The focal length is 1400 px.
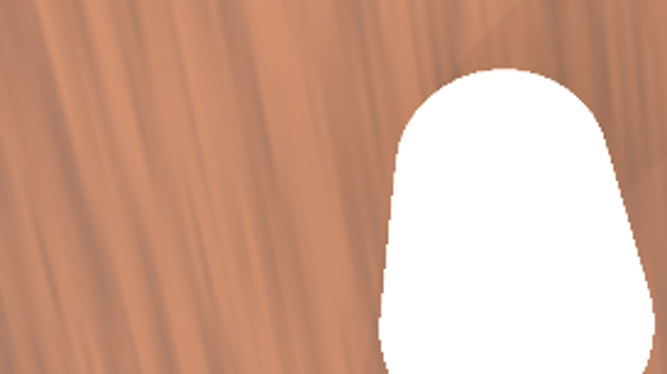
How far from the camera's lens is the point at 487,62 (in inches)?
8.31

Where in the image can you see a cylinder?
(511, 265)

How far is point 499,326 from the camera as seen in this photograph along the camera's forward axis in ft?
0.555

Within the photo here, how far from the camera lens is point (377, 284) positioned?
227mm

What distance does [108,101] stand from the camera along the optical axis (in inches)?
8.59
